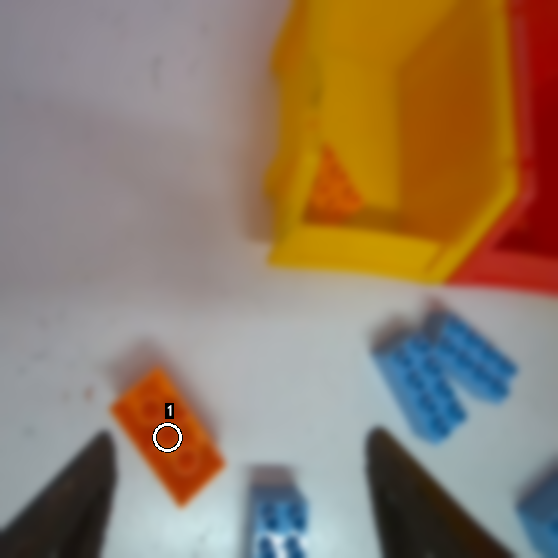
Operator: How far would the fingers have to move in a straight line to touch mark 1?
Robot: 9.4 centimetres
